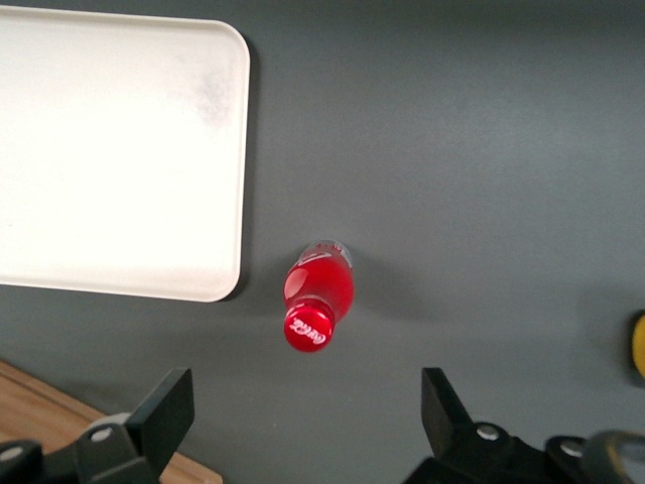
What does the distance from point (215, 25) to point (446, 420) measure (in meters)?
0.383

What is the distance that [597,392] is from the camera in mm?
404

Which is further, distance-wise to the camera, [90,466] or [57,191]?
[57,191]

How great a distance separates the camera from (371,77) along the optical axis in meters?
0.368

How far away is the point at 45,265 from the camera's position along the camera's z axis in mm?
401

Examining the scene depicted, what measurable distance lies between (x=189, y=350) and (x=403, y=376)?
0.745 feet

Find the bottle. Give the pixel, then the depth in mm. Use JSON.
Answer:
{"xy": [317, 297], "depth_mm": 227}

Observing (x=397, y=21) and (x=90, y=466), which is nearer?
(x=90, y=466)

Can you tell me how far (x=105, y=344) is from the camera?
41.2 centimetres

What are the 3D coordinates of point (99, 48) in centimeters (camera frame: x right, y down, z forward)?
(-22.0, -18.7, 37.0)

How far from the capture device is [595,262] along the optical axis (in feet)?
1.264

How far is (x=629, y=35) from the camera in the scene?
357mm

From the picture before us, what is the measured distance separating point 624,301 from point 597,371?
78 millimetres

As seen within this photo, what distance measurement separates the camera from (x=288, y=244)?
0.392 meters

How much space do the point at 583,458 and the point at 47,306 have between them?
47.9cm

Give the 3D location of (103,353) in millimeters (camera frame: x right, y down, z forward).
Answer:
(-240, 119, 413)

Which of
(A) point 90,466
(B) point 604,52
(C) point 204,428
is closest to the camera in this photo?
(A) point 90,466

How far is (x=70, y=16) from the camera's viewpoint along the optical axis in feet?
1.200
